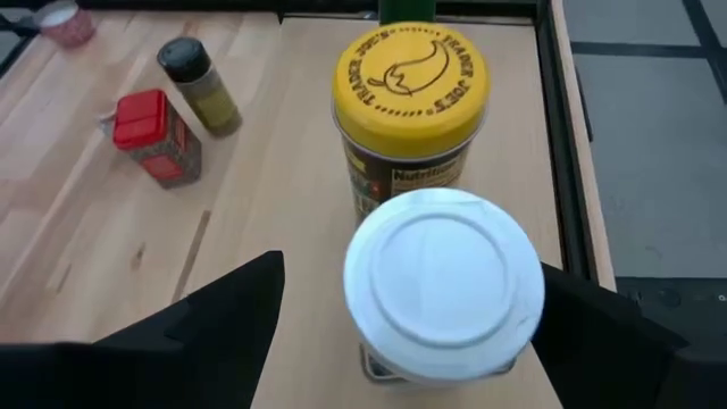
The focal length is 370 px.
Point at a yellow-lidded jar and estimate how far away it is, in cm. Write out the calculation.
Position in the image: (408, 108)
Opposite edges: (340, 129), (489, 92)
Apparent size = sqrt((489 - 340)^2 + (129 - 92)^2) = 154 px
Real size ≈ 4.5 cm
Depth = focal length * real size / apparent size = 370 * 4.5 / 154 = 10.8 cm
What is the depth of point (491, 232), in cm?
8.3
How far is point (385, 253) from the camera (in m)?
0.084
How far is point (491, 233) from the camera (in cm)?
8.3
